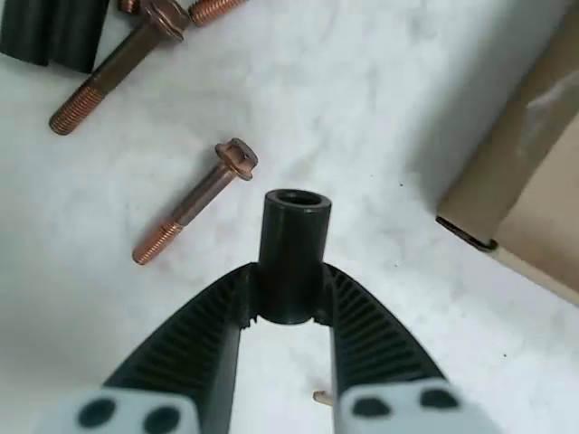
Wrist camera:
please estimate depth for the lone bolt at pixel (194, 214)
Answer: 0.176 metres.
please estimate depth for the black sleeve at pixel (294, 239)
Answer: 0.110 metres.
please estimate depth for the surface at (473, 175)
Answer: 0.169 metres.
